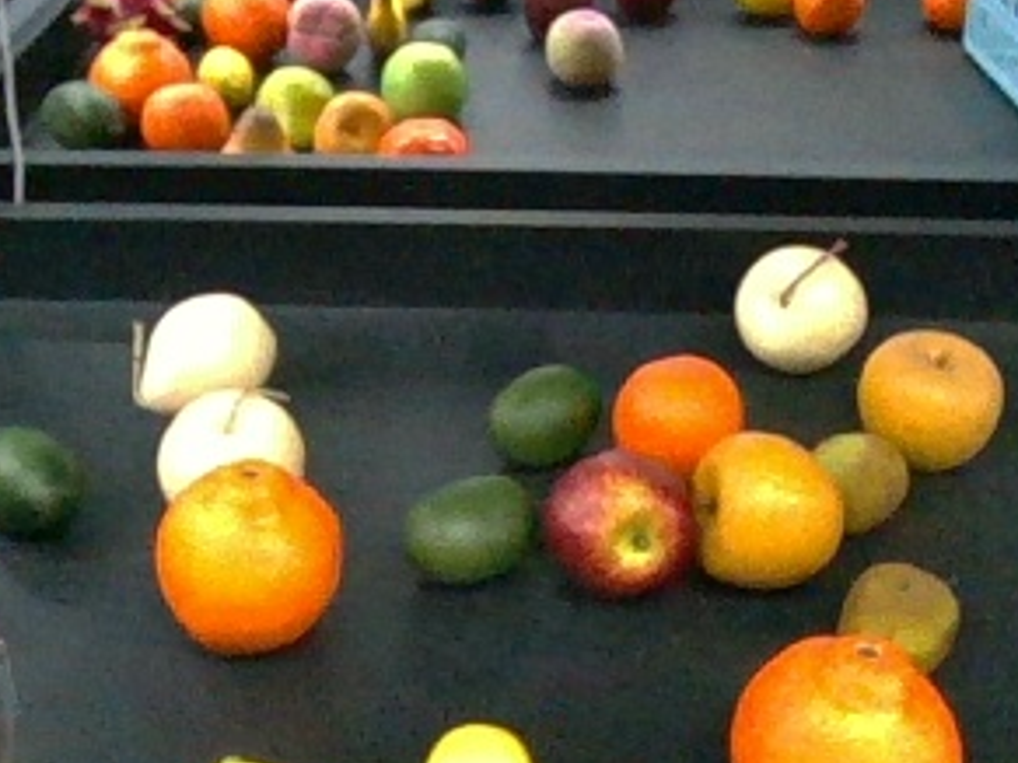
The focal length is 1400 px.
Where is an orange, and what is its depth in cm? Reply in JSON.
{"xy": [848, 757], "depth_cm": 58.1}
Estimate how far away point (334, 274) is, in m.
1.053
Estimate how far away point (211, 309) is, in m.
0.909
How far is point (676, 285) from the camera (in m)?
1.041
